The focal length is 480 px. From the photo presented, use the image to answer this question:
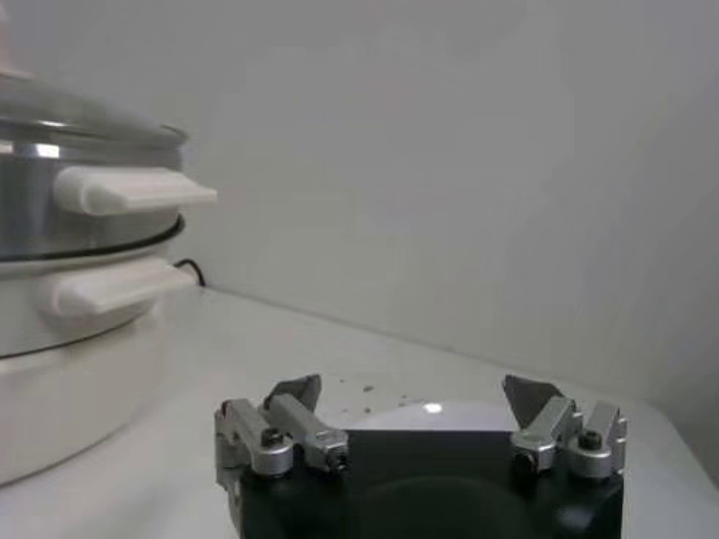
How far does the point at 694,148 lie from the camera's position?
472 millimetres

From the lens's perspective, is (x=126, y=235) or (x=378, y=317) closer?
(x=126, y=235)

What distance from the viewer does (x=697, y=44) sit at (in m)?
0.453

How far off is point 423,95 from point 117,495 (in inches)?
18.85

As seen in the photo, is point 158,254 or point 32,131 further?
point 158,254

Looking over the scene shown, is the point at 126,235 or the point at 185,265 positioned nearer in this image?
the point at 126,235

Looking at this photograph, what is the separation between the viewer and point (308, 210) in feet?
2.043

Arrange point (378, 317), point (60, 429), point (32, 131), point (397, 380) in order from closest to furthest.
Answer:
point (32, 131) < point (60, 429) < point (397, 380) < point (378, 317)

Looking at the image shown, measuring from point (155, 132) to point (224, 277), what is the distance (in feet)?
1.261

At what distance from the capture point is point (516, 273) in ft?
1.824

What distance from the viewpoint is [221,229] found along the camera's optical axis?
2.190 feet

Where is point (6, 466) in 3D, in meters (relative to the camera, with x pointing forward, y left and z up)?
(0.285, 0.201, -0.112)

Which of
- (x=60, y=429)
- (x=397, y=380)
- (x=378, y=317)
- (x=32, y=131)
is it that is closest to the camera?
(x=32, y=131)

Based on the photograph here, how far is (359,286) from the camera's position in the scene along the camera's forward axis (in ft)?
2.040

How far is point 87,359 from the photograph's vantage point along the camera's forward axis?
309 mm

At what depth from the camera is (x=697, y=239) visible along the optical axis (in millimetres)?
489

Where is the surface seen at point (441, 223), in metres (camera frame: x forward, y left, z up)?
(0.572, -0.099, 0.055)

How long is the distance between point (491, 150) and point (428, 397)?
0.283 m

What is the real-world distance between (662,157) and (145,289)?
1.647ft

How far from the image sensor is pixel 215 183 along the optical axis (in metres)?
0.656

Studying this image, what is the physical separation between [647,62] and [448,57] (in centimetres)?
20.7

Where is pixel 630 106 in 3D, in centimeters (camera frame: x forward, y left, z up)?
(48.3, -28.4, 17.1)

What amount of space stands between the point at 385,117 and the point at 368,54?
0.076 metres
